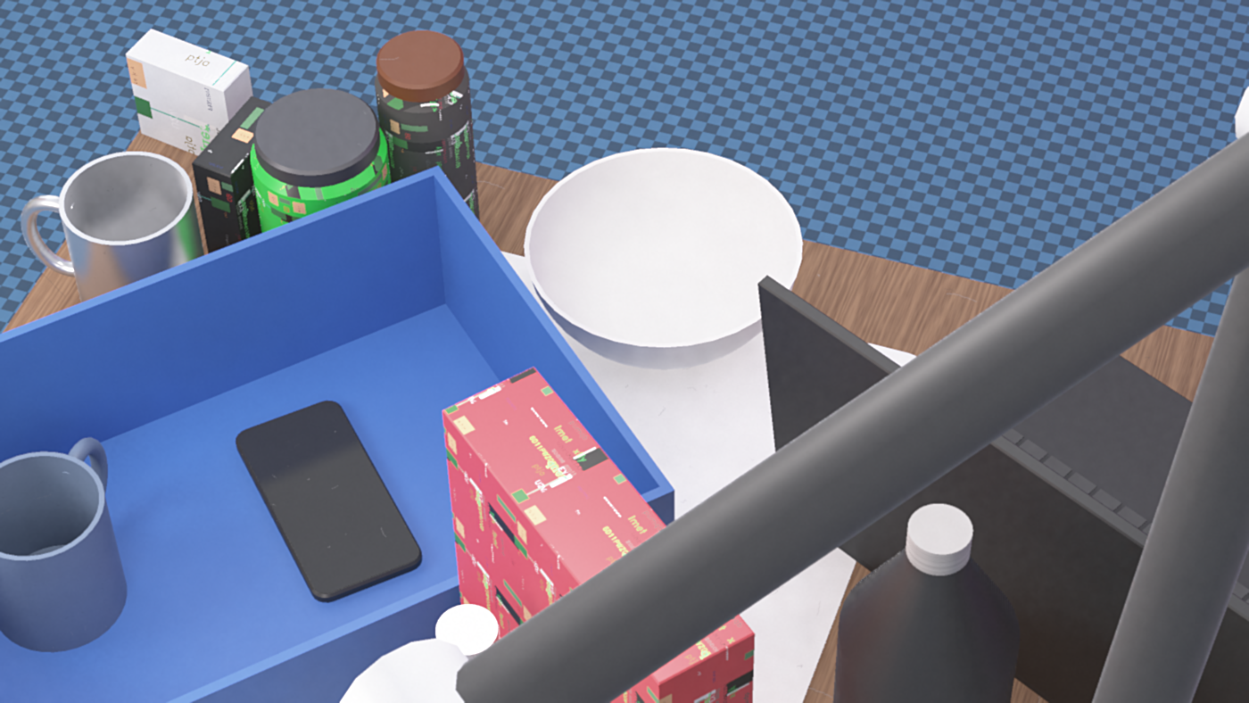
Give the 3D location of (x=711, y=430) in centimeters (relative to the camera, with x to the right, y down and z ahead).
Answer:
(5.5, 5.0, 173.3)

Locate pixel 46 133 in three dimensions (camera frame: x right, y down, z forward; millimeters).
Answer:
(-589, -222, 2815)

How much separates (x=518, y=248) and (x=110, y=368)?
299 millimetres

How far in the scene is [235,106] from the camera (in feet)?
6.119

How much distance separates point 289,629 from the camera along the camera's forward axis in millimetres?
1631

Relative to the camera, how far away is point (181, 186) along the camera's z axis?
5.788ft

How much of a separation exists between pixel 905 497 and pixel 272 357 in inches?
32.95

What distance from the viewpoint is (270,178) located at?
1729mm

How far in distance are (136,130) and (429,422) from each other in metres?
1.174

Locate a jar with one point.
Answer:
[427,110]

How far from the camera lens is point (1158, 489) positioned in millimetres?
1680

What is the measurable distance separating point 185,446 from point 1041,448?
532 millimetres

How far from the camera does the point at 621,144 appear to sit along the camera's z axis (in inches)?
109.88

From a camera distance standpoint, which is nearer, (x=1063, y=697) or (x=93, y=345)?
(x=1063, y=697)

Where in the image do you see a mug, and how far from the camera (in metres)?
(119, 214), 1.800 metres

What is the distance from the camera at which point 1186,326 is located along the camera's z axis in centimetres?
261.3

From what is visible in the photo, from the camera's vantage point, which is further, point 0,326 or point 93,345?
point 0,326

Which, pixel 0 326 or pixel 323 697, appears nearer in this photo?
pixel 323 697

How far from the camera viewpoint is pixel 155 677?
5.278 feet
